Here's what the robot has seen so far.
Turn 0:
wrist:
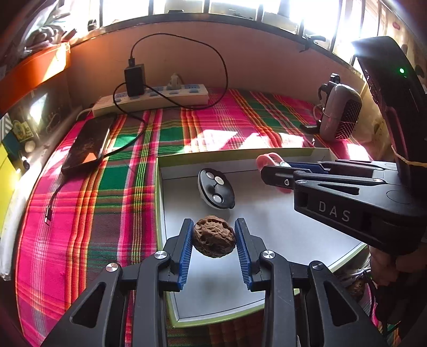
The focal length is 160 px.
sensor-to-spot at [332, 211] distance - 64 millimeters
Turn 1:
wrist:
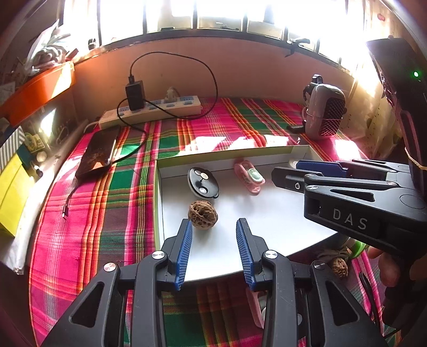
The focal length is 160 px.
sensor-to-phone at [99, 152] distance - 246 millimeters
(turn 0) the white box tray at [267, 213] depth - 165 millimeters
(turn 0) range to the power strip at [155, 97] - 284 millimeters
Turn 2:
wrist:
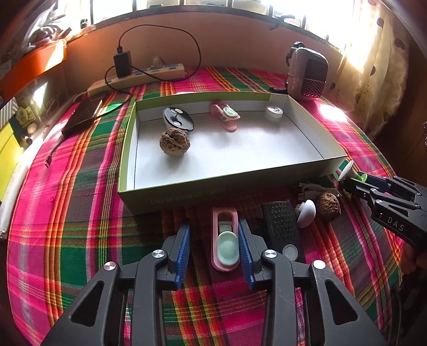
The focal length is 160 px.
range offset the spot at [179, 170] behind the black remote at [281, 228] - 51 millimeters
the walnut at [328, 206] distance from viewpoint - 123 millimeters
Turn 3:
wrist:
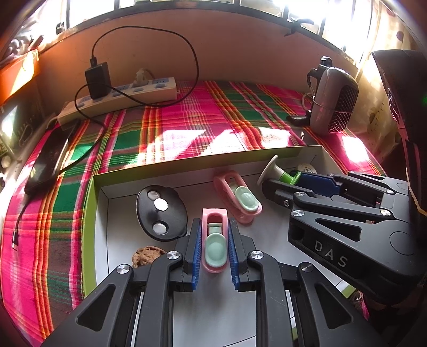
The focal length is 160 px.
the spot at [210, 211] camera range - 117 millimeters
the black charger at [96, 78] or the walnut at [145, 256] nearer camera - the walnut
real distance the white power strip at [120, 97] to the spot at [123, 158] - 147 millimeters
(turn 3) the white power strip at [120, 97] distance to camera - 229 millimeters
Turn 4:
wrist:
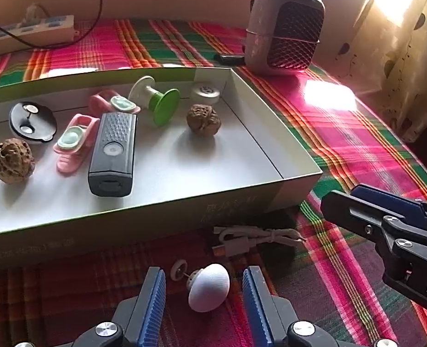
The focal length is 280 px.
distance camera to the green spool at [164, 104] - 216 millimeters
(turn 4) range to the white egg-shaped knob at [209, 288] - 125 millimeters
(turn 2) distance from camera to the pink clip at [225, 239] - 108 millimeters
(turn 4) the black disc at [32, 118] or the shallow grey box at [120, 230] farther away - the black disc
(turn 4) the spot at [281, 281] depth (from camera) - 159 millimeters
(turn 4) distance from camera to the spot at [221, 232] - 160 millimeters
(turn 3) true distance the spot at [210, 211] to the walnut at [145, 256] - 55 millimeters
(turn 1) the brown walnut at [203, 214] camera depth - 161 millimeters
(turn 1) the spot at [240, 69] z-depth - 403 millimeters
